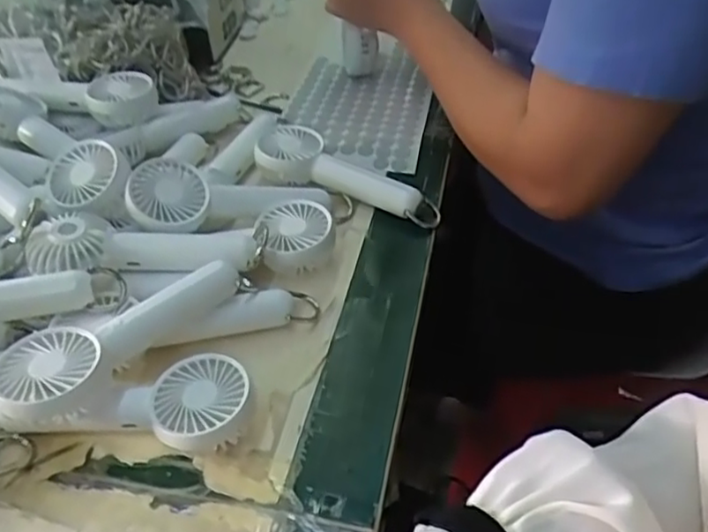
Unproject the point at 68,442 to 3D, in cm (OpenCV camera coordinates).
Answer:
(-16.5, 10.2, 37.7)

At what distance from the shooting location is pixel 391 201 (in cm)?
50.9

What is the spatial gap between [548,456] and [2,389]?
0.278m

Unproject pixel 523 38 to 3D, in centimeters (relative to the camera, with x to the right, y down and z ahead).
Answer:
(13.7, -18.4, 52.6)

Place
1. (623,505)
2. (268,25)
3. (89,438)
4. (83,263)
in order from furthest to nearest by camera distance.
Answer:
(268,25)
(83,263)
(89,438)
(623,505)

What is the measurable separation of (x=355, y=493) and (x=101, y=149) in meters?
0.294

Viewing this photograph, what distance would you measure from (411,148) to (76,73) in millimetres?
304

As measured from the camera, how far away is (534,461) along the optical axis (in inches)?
12.65

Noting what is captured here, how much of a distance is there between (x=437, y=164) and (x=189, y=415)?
0.314m

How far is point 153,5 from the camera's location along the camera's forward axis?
595 millimetres

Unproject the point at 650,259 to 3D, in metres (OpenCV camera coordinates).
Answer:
(0.270, -0.006, 0.592)

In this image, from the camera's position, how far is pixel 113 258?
42.5 centimetres

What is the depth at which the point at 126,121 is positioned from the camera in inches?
21.85

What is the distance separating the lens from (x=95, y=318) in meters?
0.404

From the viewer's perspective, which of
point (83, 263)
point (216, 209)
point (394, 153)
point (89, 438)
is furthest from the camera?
point (394, 153)

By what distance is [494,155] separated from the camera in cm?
50.1

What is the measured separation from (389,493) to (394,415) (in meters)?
0.045

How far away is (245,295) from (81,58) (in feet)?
0.990

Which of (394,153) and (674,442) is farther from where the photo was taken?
(394,153)

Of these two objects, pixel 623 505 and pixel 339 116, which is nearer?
pixel 623 505

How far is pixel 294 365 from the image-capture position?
408mm

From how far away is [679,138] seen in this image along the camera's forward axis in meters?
0.496

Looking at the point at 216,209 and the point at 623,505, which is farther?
the point at 216,209
